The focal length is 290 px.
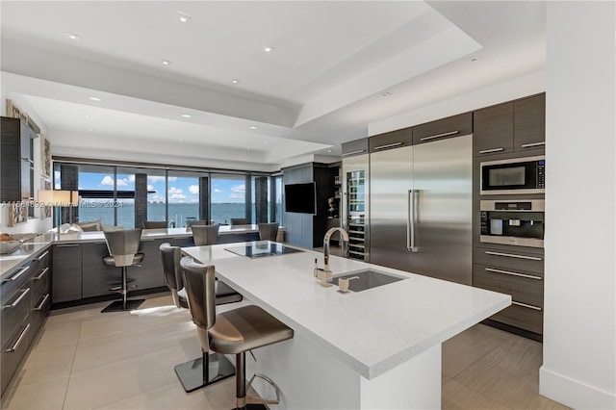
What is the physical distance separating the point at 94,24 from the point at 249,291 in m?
2.56

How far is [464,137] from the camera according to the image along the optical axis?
3.26 metres

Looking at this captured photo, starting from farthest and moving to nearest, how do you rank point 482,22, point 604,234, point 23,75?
point 23,75 > point 482,22 > point 604,234

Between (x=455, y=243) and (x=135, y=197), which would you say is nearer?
(x=455, y=243)

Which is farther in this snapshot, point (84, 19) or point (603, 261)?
point (84, 19)

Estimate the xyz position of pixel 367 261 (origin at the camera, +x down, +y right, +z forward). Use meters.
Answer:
(0.91, 0.96, 4.67)

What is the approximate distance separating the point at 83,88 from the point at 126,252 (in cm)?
192

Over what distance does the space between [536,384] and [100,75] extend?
4774 mm

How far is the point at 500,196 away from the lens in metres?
2.96

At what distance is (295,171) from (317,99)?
15.3 feet

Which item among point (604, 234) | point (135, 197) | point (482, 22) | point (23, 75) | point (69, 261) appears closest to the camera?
point (604, 234)

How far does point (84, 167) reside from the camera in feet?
23.7

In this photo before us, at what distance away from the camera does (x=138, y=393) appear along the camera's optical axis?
6.63ft

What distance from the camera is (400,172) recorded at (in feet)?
13.1

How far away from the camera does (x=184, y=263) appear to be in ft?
5.35

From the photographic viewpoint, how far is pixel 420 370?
4.68 ft

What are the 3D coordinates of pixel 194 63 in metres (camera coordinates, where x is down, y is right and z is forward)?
(-1.49, -1.19, 3.03)

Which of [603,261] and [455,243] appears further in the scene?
[455,243]

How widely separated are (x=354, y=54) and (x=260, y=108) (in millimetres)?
1767

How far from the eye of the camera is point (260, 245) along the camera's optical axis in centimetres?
314

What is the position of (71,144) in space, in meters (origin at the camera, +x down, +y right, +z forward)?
(-1.33, -5.24, 6.39)

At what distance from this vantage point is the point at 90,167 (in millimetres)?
7297

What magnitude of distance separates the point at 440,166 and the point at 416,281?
219cm
